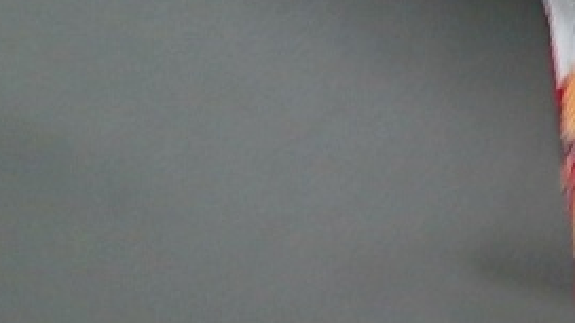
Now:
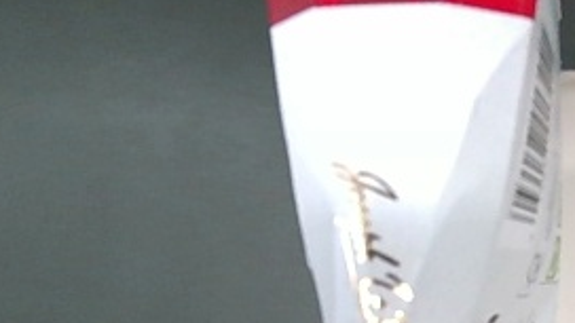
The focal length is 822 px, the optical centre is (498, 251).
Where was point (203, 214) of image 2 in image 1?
[534, 264]
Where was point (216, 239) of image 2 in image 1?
[536, 289]
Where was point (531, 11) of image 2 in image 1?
moved
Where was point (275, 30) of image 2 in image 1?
moved
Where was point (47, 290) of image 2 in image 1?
[369, 280]
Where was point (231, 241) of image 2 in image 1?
[549, 296]
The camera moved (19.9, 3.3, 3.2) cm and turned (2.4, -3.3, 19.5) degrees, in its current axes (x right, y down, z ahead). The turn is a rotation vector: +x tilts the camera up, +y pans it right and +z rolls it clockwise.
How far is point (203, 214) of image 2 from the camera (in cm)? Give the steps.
In image 1: (534, 264)
Lens distortion: small
Corrected for the turn = (534, 264) rotated by (-2.4, 3.3, -19.5) degrees = (589, 277)
Shift in x = 589 - 203 = 386 px
Pixels from centre = 589 - 498 = 91 px
Depth = (focal length * move right - pixels from centre * move ahead) / shift = (822 * 19.9 - 91 * 3.2) / 386 = (16357.8 - 291.2) / 386 = 16066.6 / 386 = 41.6 cm
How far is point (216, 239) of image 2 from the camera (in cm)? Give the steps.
In image 1: (536, 289)
Lens distortion: small
Corrected for the turn = (536, 289) rotated by (-2.4, 3.3, -19.5) degrees = (599, 300)
Shift in x = 599 - 216 = 383 px
Pixels from centre = 599 - 498 = 101 px
Depth = (focal length * move right - pixels from centre * move ahead) / shift = (822 * 19.9 - 101 * 3.2) / 383 = (16357.8 - 323.2) / 383 = 16034.6 / 383 = 41.9 cm
